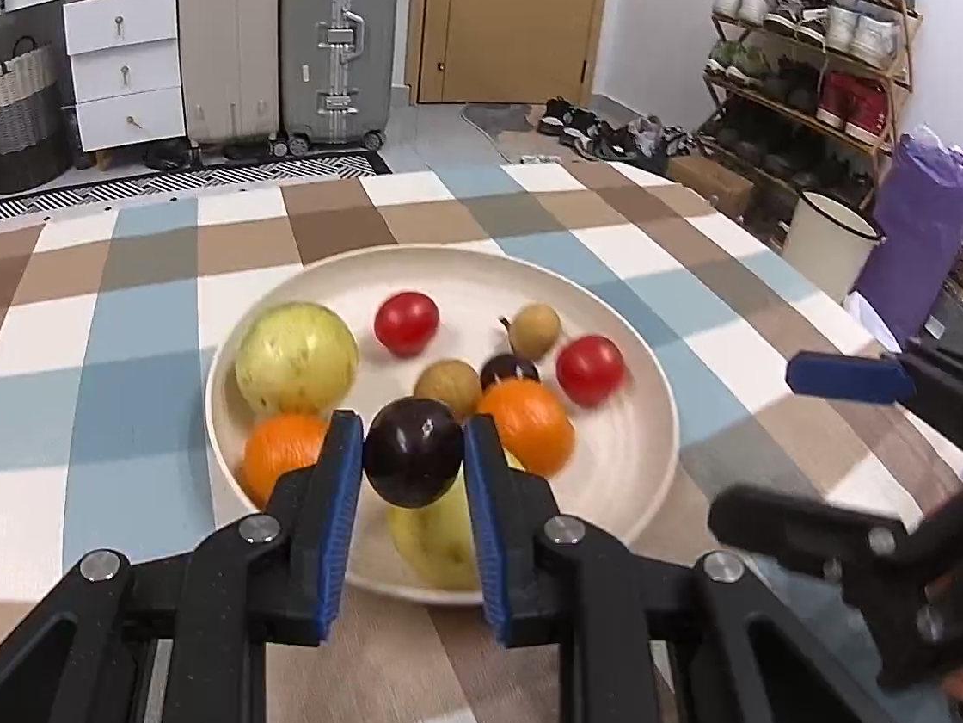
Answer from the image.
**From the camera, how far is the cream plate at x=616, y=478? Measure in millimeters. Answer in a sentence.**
Seen from the camera, the cream plate at x=616, y=478 lies at a depth of 197 millimeters.

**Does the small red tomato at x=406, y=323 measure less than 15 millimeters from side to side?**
no

